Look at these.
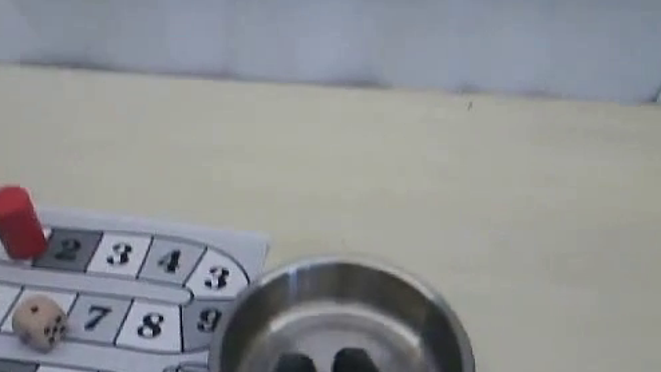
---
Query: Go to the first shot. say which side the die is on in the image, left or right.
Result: left
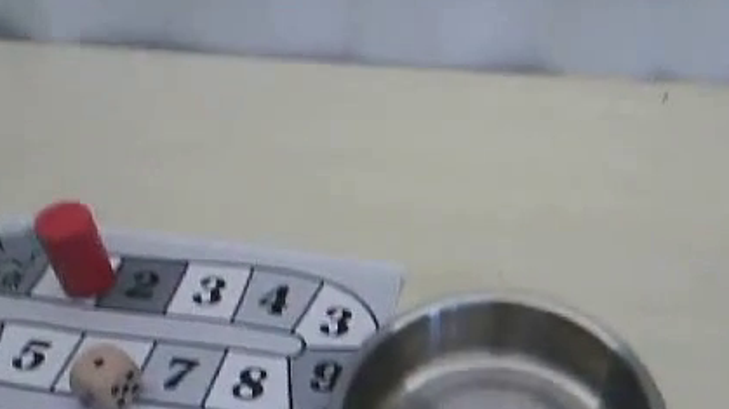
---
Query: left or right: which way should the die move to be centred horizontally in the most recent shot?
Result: right
